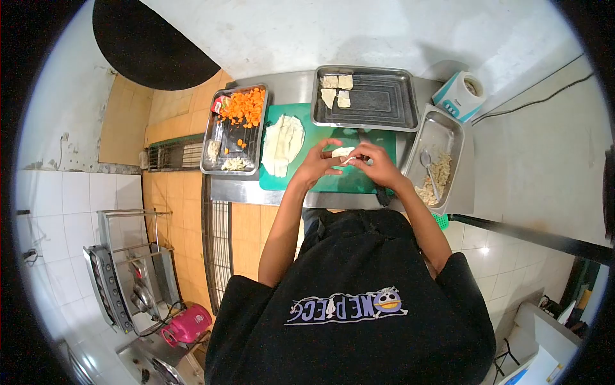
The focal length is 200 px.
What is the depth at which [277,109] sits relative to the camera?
62.3cm

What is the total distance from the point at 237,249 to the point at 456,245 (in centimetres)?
183.9

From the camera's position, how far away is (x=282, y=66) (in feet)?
1.931

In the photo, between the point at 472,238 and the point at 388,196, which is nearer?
the point at 388,196

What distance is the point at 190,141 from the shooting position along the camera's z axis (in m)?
1.639

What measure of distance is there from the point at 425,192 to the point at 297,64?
24.20 inches

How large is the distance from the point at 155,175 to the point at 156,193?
0.207 metres

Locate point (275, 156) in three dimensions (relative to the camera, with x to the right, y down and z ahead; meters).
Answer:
(-0.139, -0.126, 0.626)

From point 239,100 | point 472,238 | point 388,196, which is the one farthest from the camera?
point 472,238

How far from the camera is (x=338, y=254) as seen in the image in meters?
0.342

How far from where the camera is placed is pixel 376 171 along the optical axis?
444mm

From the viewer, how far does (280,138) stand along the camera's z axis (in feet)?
2.054

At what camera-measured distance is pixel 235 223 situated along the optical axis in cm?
151.9

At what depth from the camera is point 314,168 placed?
44.3 centimetres

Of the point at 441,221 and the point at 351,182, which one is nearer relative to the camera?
the point at 351,182

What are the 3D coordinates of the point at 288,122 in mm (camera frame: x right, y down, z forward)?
(-100, -243, 621)

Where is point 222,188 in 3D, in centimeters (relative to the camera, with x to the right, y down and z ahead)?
(-35.0, -2.4, 66.2)

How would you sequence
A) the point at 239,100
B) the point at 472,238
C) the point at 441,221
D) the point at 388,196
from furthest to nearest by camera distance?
the point at 472,238 → the point at 441,221 → the point at 239,100 → the point at 388,196

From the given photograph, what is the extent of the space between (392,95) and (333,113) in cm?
22.1

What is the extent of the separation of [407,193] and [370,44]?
44.7 cm

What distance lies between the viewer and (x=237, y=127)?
2.177 ft

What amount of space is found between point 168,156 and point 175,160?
177 millimetres
